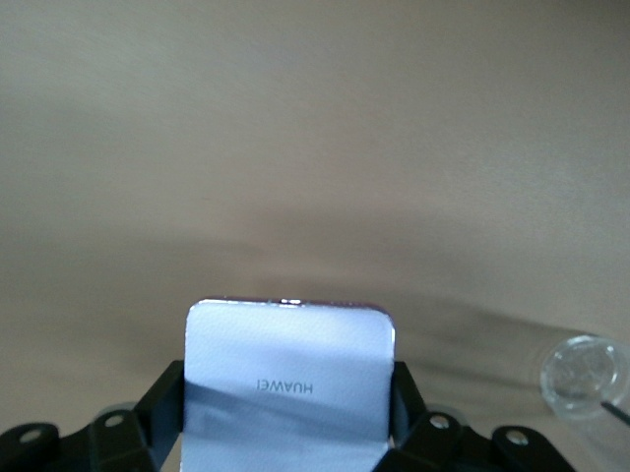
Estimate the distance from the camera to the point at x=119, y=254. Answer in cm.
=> 22.6 centimeters
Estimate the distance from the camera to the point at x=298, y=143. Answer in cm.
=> 21.9 centimeters
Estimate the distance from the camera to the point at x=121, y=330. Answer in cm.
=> 23.6 centimeters
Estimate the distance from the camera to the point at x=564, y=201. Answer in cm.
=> 23.7 centimeters
